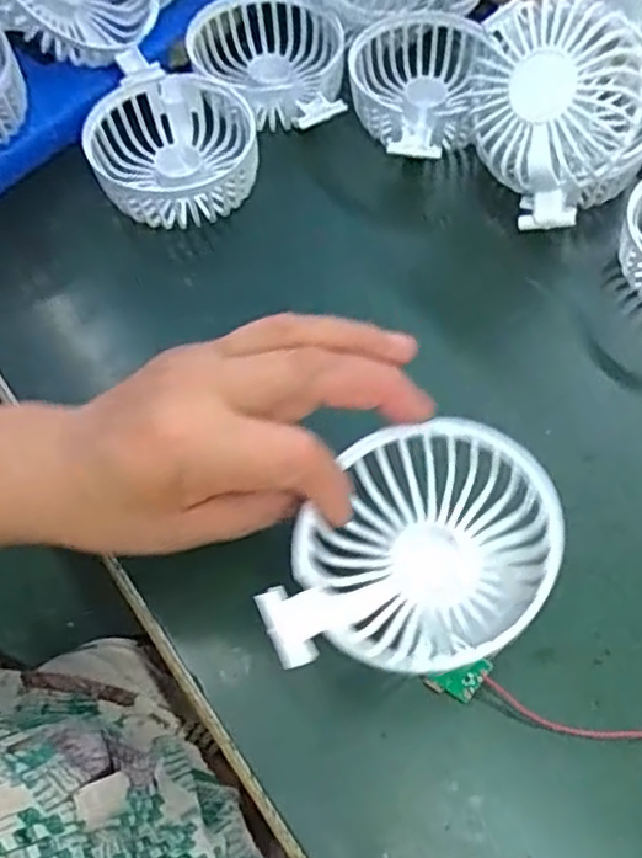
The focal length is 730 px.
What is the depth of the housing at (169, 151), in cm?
41.4
